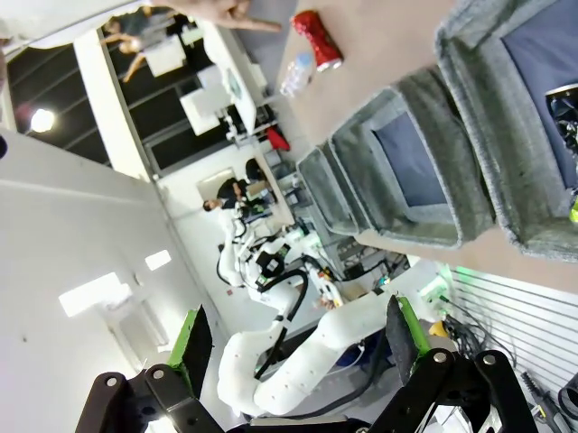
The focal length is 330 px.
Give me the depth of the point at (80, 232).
Close to 263.6 centimetres.
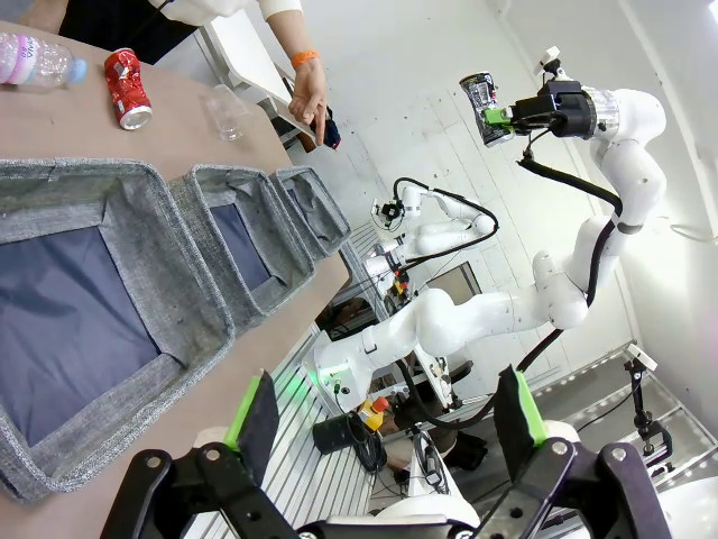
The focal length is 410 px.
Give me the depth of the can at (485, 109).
Close to 55.0 centimetres.
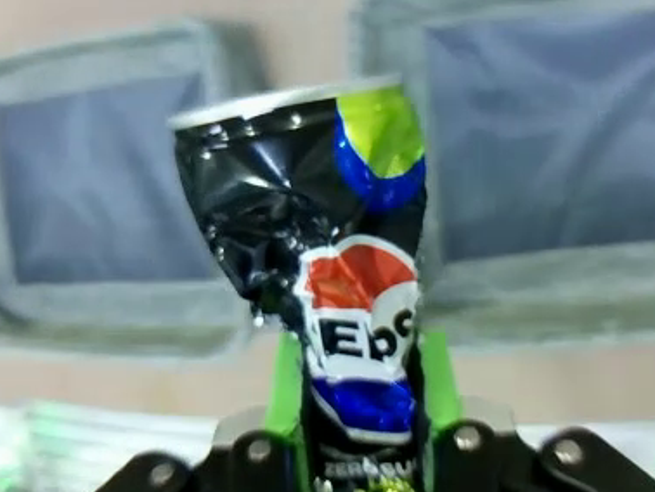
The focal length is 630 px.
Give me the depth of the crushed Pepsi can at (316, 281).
Close to 12.5 centimetres.
